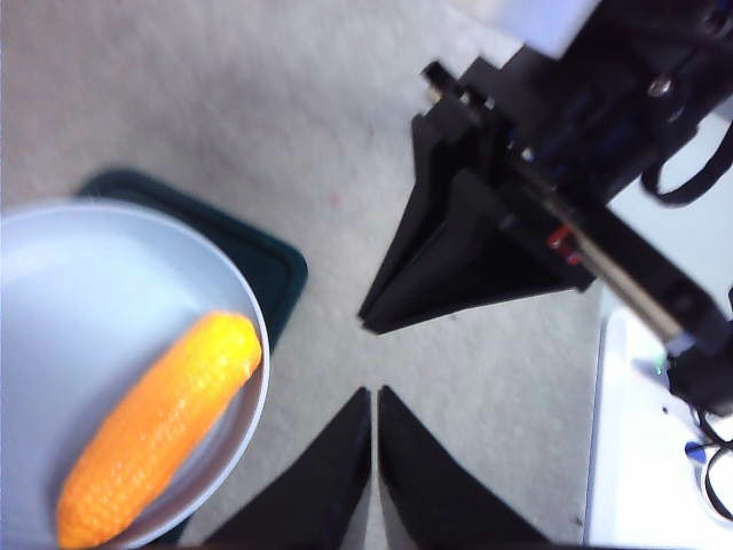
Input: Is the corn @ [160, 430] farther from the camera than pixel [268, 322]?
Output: No.
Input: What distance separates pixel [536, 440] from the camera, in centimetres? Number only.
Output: 37.8
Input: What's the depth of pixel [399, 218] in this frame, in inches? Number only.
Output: 17.2
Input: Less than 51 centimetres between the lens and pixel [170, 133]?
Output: Yes.
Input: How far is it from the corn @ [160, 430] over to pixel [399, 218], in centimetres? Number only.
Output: 24.9
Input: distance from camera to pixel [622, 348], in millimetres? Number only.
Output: 441
